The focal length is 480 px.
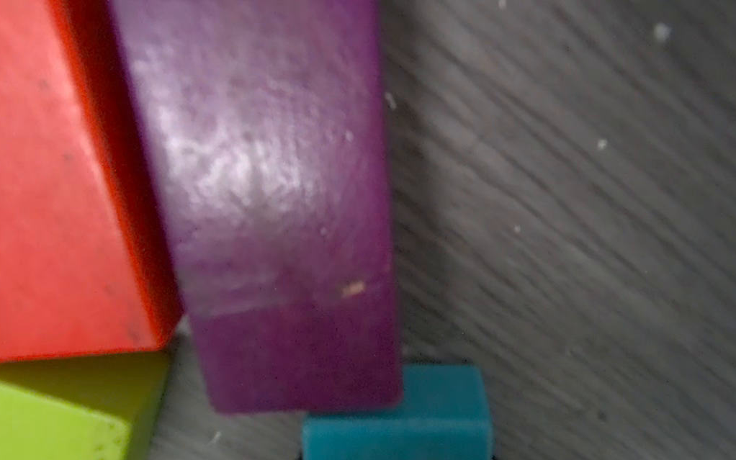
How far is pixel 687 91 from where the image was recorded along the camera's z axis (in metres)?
0.064

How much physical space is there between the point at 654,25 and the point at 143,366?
0.093 meters

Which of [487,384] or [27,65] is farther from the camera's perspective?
[487,384]

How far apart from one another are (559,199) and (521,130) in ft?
0.040

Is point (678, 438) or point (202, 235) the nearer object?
point (202, 235)

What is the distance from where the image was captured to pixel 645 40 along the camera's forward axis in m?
0.062

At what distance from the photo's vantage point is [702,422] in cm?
8.7

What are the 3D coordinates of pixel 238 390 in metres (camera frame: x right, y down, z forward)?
(-0.018, 0.021, 0.072)

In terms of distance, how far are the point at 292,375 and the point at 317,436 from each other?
1.3cm

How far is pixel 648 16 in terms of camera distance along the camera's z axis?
0.200 ft

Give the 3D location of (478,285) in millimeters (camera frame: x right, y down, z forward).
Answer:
(18, 8, 79)

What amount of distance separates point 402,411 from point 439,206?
0.030m

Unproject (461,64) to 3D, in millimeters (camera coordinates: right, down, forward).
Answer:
(13, -21, 65)

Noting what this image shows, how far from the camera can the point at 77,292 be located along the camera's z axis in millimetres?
66

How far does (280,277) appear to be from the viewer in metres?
0.064

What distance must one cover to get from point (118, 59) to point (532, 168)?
0.058 metres

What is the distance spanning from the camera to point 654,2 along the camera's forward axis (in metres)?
0.060

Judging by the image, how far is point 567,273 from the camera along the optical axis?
0.253 feet

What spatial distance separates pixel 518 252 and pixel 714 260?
32 millimetres

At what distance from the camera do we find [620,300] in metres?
0.078
